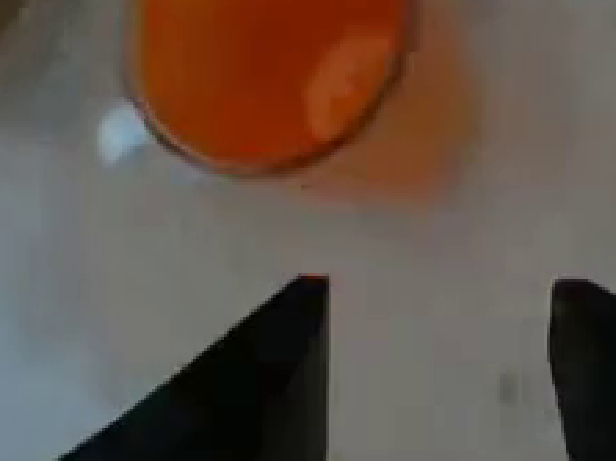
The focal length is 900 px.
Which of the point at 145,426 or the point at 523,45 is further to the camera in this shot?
the point at 523,45

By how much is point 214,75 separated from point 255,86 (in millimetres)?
25

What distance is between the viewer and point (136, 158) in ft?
1.21

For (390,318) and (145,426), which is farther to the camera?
(390,318)

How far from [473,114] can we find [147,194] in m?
0.14

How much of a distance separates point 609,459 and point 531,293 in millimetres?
219

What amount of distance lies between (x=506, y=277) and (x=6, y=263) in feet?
0.70

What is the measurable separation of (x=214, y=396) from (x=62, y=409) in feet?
1.02

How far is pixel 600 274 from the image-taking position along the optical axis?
293 mm

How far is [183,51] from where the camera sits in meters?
0.27

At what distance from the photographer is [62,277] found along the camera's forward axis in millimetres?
376

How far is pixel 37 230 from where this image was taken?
0.38 meters

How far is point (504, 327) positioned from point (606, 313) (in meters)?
0.21

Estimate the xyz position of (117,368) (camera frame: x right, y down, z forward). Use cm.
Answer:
(-7.4, 5.3, 36.0)

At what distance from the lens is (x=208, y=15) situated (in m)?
0.28

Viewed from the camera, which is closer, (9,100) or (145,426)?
(145,426)

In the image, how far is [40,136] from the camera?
0.39 m

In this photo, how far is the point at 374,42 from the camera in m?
0.33

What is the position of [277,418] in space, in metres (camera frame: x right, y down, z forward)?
(-0.002, 0.015, 0.072)

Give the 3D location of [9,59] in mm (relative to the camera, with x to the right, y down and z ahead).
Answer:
(-133, -77, 400)

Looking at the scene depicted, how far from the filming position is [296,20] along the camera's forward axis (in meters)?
0.31
